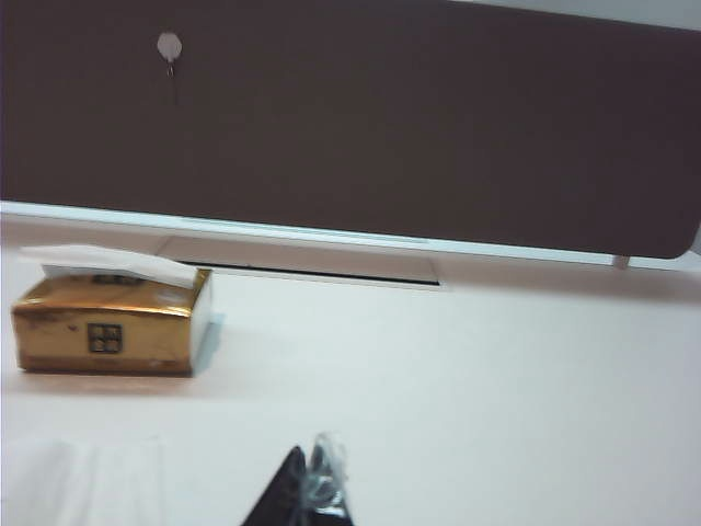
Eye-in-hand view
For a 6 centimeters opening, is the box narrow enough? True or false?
false
